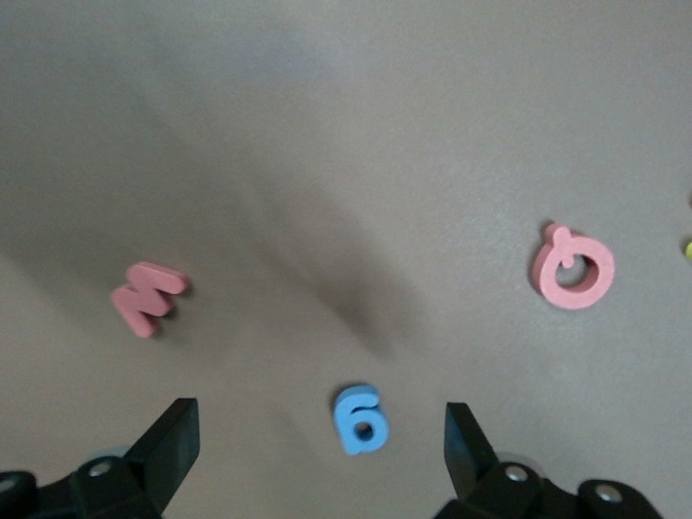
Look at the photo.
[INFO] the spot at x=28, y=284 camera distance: 19.7 cm
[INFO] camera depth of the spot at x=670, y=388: 20.1 cm
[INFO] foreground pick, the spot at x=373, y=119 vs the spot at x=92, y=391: The spot at x=373, y=119
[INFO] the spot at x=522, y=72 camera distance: 16.8 cm
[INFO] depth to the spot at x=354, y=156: 17.8 cm
